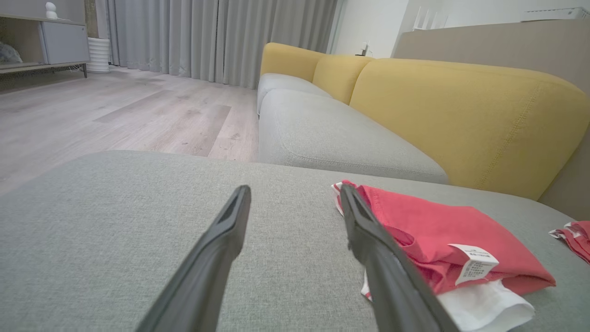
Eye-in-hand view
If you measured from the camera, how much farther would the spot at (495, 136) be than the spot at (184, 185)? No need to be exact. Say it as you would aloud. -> Thirty-three centimetres
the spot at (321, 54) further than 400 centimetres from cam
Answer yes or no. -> No
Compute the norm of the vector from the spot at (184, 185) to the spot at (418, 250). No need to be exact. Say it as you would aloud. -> Twenty-eight centimetres
